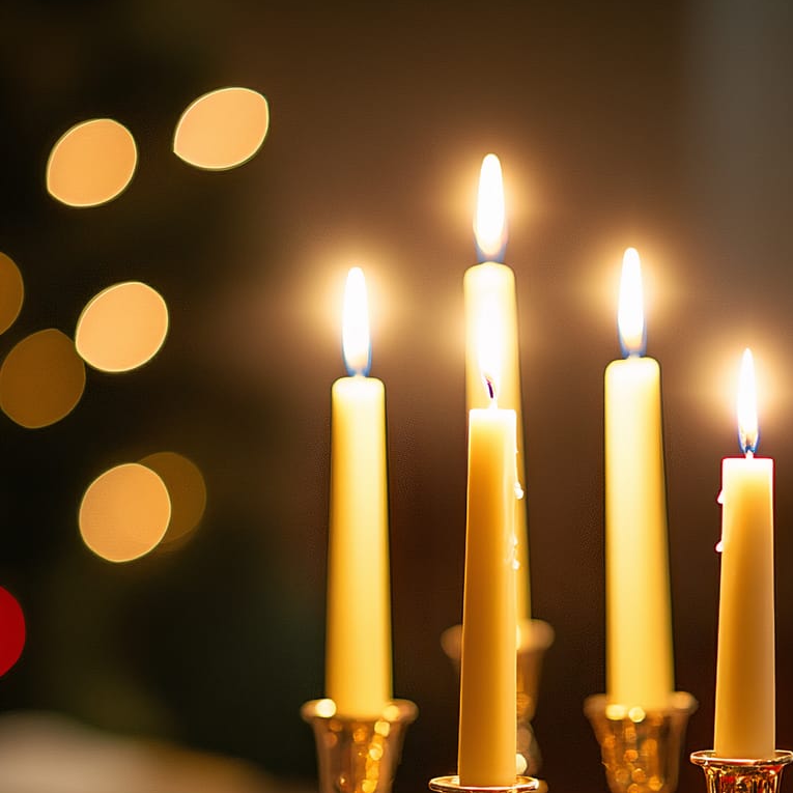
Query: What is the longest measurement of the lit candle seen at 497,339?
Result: 0.141 meters
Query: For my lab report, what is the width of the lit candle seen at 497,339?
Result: 0.015 meters
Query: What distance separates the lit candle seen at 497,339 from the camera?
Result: 0.765 meters
